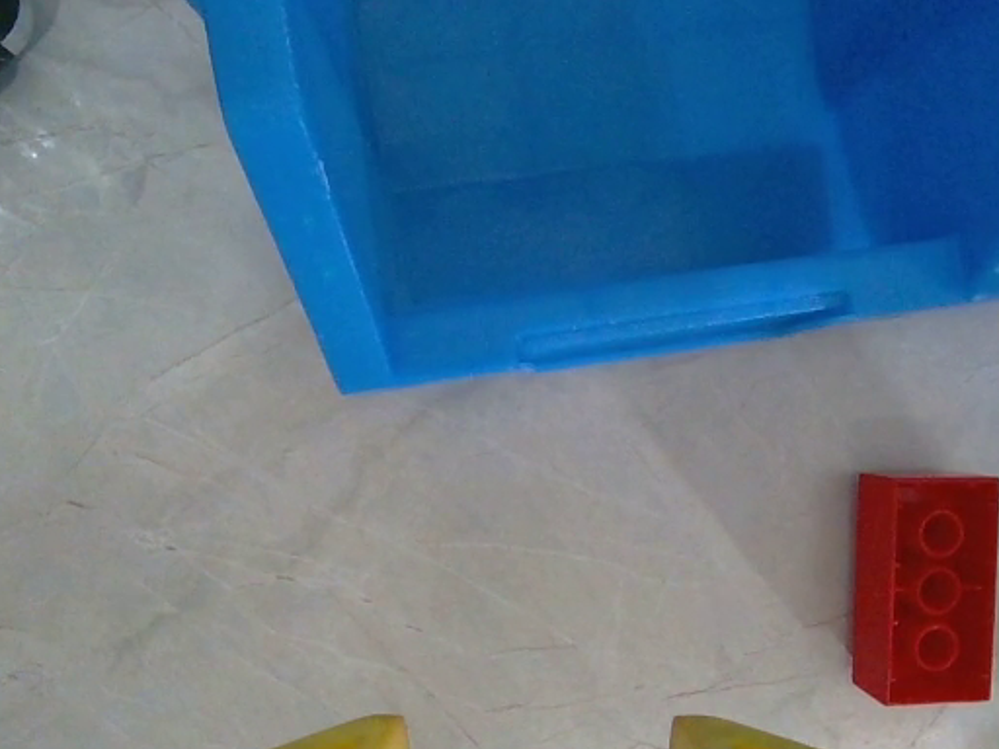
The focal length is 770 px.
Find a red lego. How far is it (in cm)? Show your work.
Pixel: (927, 529)
Edges: (921, 702), (929, 478)
Apparent size = sqrt((929 - 921)^2 + (702 - 478)^2) = 224 px
Actual size: about 6.3 cm
Distance from the camera = focal length * actual size / apparent size = 770 * 6.3 / 224 = 21.7 cm
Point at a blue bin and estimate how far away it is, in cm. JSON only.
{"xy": [502, 184], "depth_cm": 21.2}
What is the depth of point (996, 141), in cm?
15.6
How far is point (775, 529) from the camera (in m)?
0.228
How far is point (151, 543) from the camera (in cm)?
21.2
